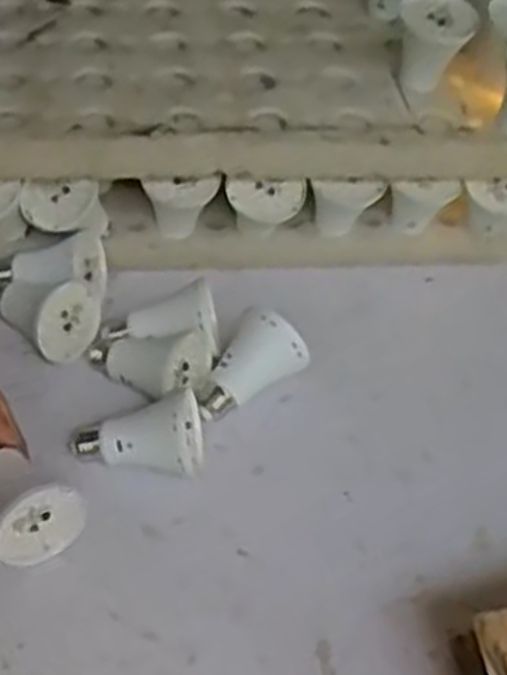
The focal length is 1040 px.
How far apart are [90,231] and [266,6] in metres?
0.342

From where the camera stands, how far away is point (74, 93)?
881 mm

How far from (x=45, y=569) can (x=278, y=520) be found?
0.169m

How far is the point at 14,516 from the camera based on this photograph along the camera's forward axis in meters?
0.660

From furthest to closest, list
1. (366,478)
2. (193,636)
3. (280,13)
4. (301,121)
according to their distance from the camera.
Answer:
1. (280,13)
2. (301,121)
3. (366,478)
4. (193,636)

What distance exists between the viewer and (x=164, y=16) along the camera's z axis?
3.395ft

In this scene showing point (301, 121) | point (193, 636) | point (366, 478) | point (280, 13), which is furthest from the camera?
point (280, 13)

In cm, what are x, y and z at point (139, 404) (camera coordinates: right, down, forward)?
(-8.6, 5.0, 77.7)

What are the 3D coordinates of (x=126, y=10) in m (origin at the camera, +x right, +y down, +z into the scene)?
(-0.124, -0.318, 1.027)

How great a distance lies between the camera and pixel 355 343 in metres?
0.915

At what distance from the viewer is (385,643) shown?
0.679 metres

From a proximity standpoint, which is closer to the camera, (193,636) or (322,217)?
(193,636)

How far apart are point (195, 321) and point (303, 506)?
0.166 meters

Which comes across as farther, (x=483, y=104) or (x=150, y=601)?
(x=483, y=104)

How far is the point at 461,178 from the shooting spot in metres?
0.928

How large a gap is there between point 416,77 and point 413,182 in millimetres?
92

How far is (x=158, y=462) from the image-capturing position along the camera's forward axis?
0.741 metres

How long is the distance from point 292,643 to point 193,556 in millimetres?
92

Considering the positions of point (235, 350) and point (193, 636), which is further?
point (235, 350)

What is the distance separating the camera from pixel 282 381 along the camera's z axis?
2.716 ft

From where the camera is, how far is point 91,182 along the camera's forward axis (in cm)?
85.3

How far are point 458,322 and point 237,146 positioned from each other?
25.0cm

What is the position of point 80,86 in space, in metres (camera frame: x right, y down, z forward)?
(-0.148, -0.214, 0.893)
